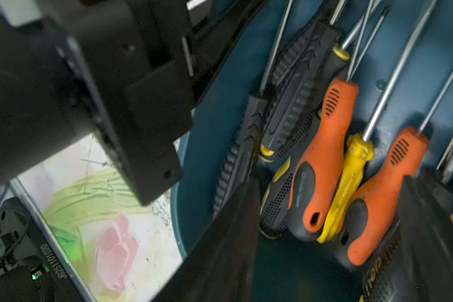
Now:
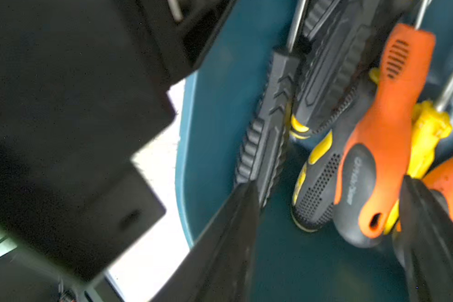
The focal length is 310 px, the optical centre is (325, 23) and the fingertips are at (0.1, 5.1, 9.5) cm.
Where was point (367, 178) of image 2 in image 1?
[309, 186]
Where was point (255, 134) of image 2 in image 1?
[232, 156]
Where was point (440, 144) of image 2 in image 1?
[367, 165]
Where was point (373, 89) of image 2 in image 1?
[319, 124]
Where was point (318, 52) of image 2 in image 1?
[279, 96]
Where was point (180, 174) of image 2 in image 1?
[174, 195]
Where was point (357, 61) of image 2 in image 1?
[304, 103]
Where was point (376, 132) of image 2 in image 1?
[317, 153]
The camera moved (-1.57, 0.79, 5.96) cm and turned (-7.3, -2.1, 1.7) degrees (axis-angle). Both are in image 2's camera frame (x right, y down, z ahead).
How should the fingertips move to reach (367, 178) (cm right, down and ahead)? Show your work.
In image 1: (309, 186)
Lens distortion: small
Without the rotation = (309, 186) rotated by (7.3, 2.1, -1.7) degrees = (325, 139)
Disparity in x = 325 - 367 = -42 px
Pixels from centre = 325 - 325 = 0 px
Depth = (focal length * move right - pixels from centre * move ahead) / disparity = (310 * (-1.57) - 0 * 5.96) / (-42) = (-486.7 - 0) / (-42) = -486.7 / (-42) = 11.6 cm
Right of the camera ~ 1.6 cm
Down from the camera ~ 5.4 cm
From the fingertips = (right, down, depth) - fingertips = (1.6, 5.4, 11.6) - (0.1, 5.1, 9.5) = (1.5, 0.3, 2.1) cm
Is that point where the fingertips would close? no
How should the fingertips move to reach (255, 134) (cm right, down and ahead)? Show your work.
In image 1: (232, 156)
Lens distortion: small, but non-square pixels can throw off triangulation
Estimated depth ~ 13.5 cm
Right of the camera ~ -3.1 cm
Down from the camera ~ 4.5 cm
From the fingertips = (right, down, depth) - fingertips = (-3.1, 4.5, 13.5) - (0.1, 5.1, 9.5) = (-3.2, -0.6, 4.0) cm
Is that point where the fingertips would close? no
